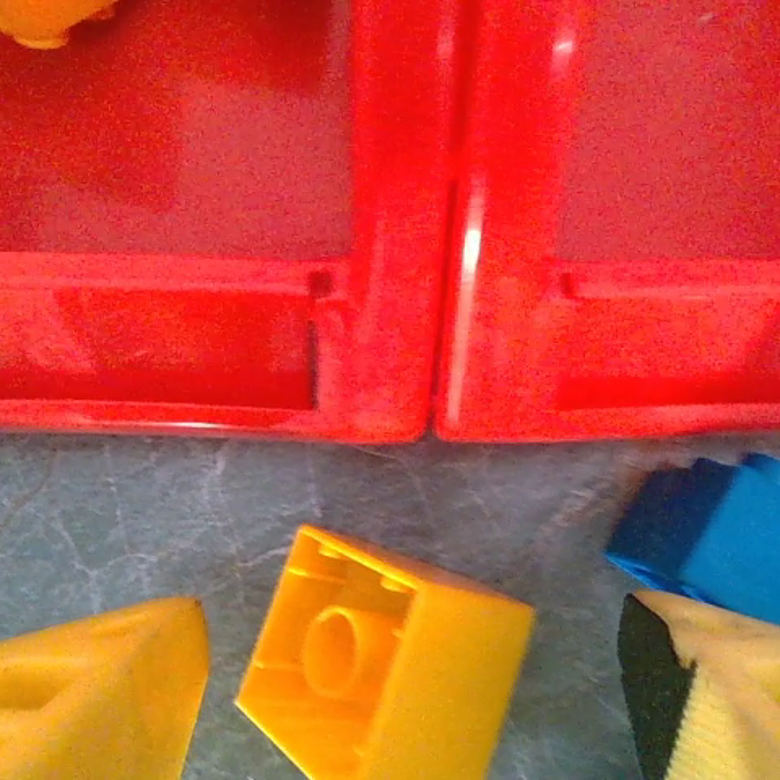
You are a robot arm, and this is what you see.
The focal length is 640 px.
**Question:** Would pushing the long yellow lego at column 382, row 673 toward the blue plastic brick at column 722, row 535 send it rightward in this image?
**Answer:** yes

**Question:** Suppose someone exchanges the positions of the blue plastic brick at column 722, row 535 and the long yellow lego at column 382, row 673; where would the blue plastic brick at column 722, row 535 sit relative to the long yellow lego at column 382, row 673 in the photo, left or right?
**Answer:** left

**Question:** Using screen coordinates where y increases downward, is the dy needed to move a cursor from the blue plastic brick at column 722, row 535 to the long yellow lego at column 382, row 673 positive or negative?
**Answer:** positive

